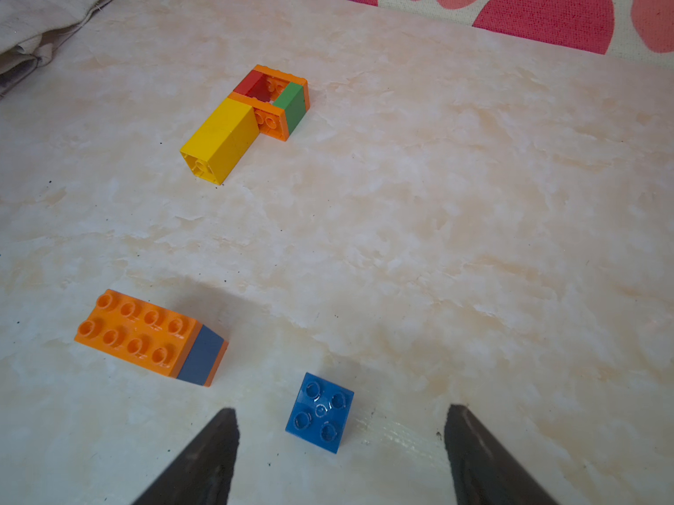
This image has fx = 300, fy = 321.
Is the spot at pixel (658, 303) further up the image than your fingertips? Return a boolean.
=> True.
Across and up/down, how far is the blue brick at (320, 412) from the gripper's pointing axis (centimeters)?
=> The in-plane displacement from the gripper axis to the blue brick at (320, 412) amounts to 1.2 centimeters left and 6.4 centimeters down.
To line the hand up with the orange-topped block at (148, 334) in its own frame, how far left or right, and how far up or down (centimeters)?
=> The gripper should go 11.4 centimeters left and 2.9 centimeters down.
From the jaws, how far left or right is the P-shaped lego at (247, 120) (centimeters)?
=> 9.7 centimeters left, more or less.
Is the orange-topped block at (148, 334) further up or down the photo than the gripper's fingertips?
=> In the photo, the orange-topped block at (148, 334) appears further up.
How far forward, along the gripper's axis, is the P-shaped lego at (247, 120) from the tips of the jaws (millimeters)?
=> 266 millimeters ahead.
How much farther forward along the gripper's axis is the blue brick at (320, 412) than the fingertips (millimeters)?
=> Looks like 53 millimeters.
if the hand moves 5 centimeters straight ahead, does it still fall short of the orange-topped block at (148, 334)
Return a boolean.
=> True
